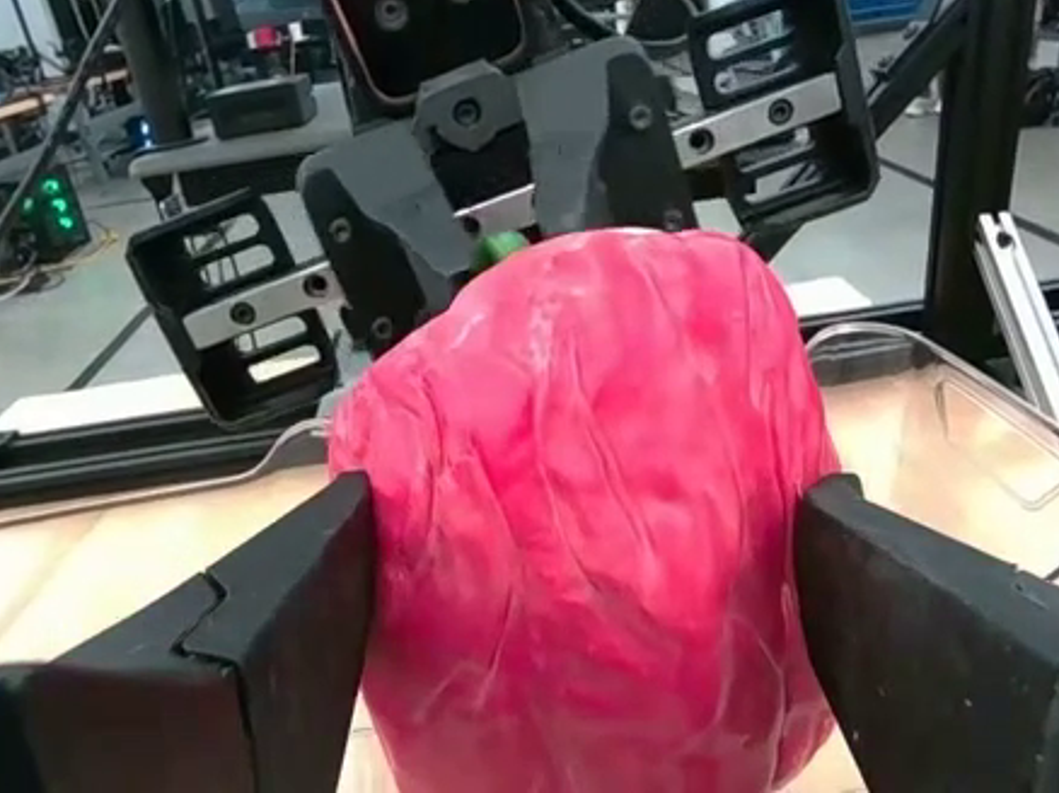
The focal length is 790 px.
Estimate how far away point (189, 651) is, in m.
0.06
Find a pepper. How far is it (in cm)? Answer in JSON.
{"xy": [579, 504], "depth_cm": 9.1}
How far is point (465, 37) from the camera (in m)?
0.19
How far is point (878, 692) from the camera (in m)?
0.08
